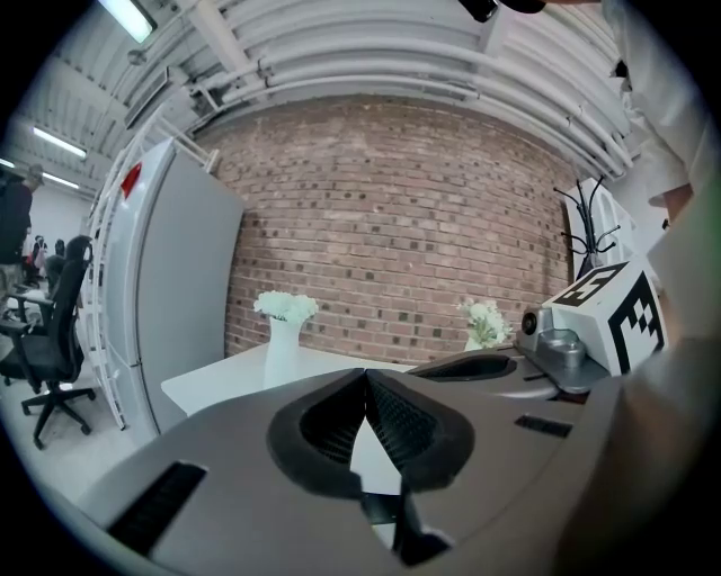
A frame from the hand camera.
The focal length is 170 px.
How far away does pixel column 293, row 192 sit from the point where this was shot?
86.3 cm.
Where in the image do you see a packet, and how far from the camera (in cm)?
Not in frame.
